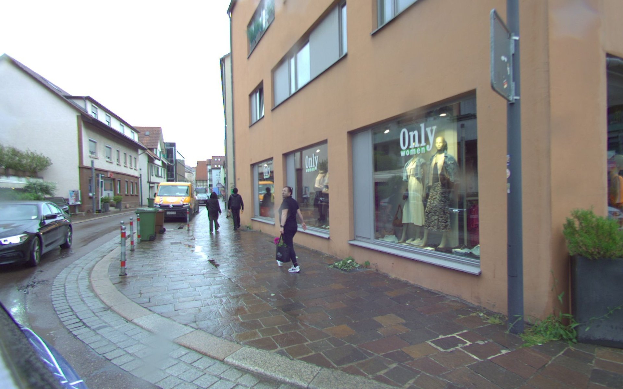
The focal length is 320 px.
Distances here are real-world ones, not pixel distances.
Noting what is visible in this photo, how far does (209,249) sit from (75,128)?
18451mm

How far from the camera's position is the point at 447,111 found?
5.36m

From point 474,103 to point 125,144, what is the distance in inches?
1462

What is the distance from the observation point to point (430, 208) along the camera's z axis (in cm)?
568

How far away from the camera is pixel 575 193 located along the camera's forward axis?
3.31 meters

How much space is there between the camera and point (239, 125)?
595 inches

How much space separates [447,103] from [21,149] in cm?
2891

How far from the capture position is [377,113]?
5776 mm

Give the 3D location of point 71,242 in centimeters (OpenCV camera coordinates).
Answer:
(-750, 152, 1034)

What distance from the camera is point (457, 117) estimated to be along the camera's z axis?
5312 mm

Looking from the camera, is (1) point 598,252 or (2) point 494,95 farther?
(2) point 494,95

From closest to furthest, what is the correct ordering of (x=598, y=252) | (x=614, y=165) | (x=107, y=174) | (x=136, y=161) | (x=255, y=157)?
(x=598, y=252) → (x=614, y=165) → (x=255, y=157) → (x=107, y=174) → (x=136, y=161)

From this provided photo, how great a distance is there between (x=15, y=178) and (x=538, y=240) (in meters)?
26.7

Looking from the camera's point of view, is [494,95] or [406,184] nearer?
[494,95]

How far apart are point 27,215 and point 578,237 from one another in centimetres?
1295

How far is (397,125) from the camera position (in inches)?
243

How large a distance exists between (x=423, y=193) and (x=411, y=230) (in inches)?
41.7

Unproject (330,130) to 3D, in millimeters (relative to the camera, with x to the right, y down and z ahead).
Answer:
(542, -1376, 7250)

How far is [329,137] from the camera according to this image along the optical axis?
24.1 feet

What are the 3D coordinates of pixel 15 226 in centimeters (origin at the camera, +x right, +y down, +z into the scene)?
(-648, 72, 720)

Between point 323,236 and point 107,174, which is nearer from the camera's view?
point 323,236

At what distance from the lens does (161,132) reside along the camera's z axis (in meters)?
49.9

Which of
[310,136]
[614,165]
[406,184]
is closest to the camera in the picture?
[614,165]
